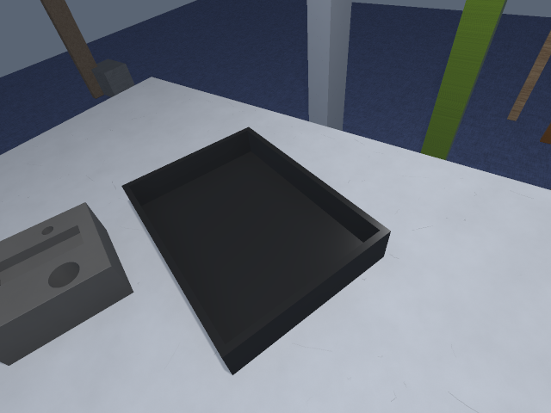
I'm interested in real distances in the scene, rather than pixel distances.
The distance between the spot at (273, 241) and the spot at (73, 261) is 9 in.
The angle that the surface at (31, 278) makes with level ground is 0 degrees.
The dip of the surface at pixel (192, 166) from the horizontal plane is 90 degrees.
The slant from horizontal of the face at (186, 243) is 0 degrees.
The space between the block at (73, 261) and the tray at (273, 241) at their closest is 2 in.
